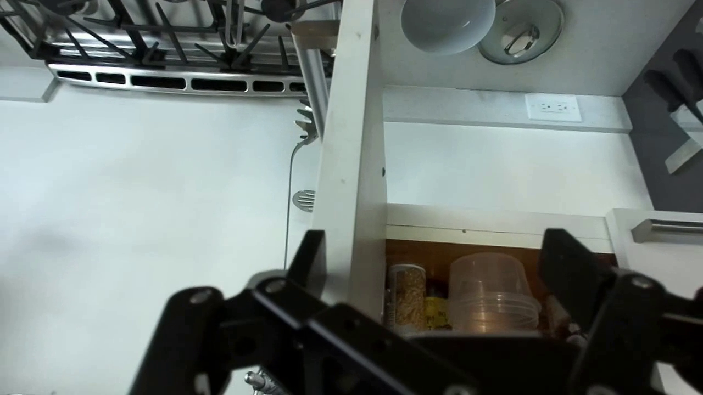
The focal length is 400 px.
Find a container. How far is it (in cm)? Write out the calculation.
Pixel: (406, 321)
Endpoints: (390, 299), (424, 298)
Size in the image = sqrt((424 - 390)**2 + (299 - 298)**2) = 34 px
Physical size ~ 4.7 cm
Distance from the camera = focal length * physical size / size in the image = 400 * 4.7 / 34 = 55.3 cm
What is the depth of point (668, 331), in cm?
11.2
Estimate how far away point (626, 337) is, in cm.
8.6
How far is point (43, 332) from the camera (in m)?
0.723
